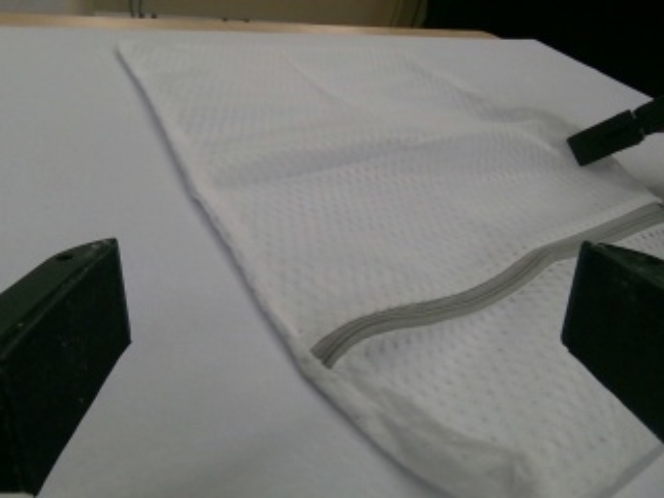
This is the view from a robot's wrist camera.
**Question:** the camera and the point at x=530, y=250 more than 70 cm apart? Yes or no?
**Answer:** No.

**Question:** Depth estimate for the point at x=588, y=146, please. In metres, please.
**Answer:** Approx. 0.380 m.

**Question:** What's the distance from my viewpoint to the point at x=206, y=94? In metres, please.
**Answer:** Approx. 0.328 m.

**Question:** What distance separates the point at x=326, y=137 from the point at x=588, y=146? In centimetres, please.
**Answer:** Approx. 21.9 cm.

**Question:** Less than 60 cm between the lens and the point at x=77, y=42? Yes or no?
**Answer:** Yes.

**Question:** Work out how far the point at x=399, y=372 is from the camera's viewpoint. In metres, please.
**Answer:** Approx. 0.192 m.

